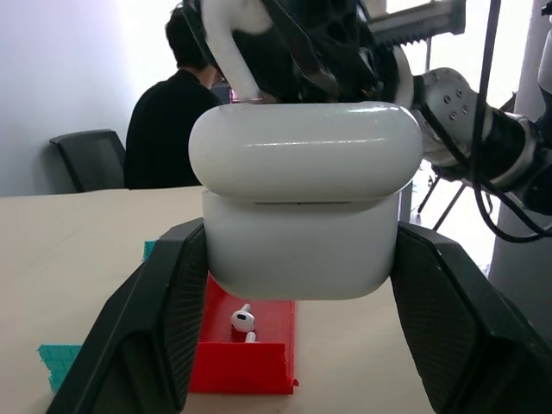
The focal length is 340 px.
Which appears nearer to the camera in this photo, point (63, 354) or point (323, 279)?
point (323, 279)

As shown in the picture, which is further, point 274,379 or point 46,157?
point 46,157

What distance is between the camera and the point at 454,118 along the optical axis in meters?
0.246

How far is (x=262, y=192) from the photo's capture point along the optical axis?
0.253 ft

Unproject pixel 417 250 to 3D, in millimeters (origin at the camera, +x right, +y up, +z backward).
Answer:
(33, -10, -80)

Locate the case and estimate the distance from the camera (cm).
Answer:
(301, 207), 8.1 cm

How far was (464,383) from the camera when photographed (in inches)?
2.44

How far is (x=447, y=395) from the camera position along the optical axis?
0.216ft

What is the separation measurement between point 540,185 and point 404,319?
274 millimetres

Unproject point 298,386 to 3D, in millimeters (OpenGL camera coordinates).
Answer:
(14, -109, -206)

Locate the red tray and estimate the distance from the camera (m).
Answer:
(250,361), 0.195 m

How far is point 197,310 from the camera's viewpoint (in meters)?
0.079

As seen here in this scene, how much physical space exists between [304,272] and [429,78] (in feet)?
0.686

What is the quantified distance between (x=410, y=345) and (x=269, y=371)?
13.5cm

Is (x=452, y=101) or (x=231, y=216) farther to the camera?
(x=452, y=101)

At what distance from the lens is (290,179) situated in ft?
0.245

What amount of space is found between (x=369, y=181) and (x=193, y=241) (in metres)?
0.043

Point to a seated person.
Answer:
(172, 112)

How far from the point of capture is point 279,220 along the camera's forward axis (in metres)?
0.082

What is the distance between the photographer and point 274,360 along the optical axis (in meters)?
0.193
